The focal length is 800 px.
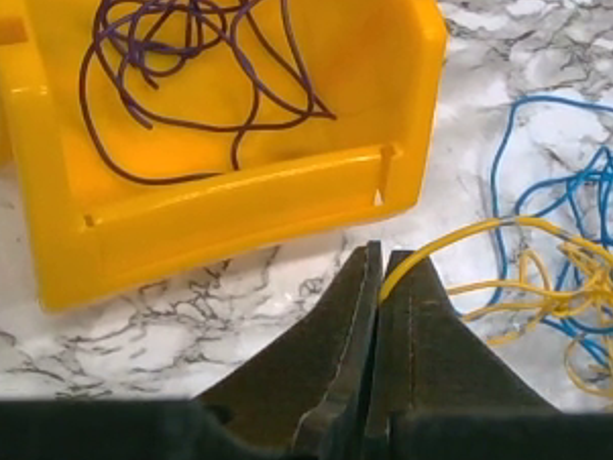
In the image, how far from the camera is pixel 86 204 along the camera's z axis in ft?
0.84

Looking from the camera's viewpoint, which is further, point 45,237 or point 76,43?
point 76,43

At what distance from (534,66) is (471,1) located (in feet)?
0.13

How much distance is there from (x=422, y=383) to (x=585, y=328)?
0.24m

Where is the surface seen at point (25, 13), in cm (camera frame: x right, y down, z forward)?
(-6.3, -5.0, 18.9)

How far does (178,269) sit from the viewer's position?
0.764 ft

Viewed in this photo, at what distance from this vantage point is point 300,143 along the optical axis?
0.945ft

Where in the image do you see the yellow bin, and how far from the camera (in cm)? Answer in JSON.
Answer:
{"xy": [381, 19], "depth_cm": 24.4}

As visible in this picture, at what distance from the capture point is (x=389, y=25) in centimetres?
24.0

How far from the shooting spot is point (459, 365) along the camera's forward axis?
0.09 m

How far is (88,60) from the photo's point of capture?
0.836 ft

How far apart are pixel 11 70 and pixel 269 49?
0.12m

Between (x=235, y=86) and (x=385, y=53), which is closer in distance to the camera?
(x=385, y=53)

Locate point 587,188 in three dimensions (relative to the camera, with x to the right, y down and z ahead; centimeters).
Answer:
(12.3, -1.8, 33.7)

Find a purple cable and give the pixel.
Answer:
[188, 19]

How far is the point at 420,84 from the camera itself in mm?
237

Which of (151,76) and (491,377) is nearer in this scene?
(491,377)

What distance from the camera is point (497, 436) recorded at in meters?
0.03
